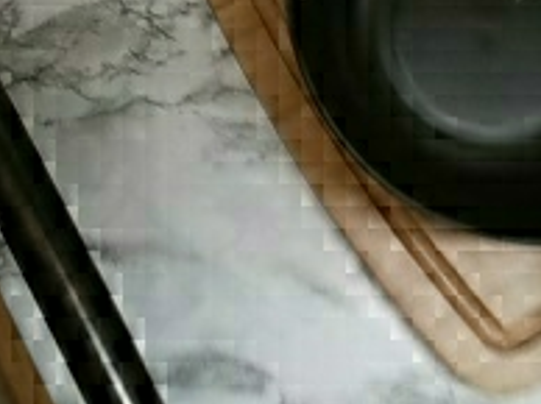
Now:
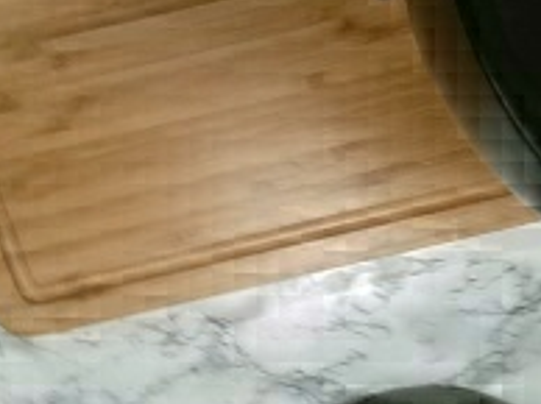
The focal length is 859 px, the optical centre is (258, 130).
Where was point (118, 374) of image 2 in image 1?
out of view
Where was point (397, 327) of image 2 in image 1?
out of view
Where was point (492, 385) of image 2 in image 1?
out of view
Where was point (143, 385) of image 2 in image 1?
out of view
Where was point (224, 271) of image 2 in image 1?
out of view
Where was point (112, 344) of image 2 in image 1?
out of view
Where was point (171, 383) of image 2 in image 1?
out of view
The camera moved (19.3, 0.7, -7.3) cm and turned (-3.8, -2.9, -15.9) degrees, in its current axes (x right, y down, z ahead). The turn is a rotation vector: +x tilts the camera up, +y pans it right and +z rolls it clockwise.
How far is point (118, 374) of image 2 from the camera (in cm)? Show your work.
Match in image 1: out of view, so can't triangulate
Depth by eye ≈ 41.8 cm
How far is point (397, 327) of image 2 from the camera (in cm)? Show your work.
Match in image 1: out of view, so can't triangulate
Depth by eye ≈ 41.5 cm
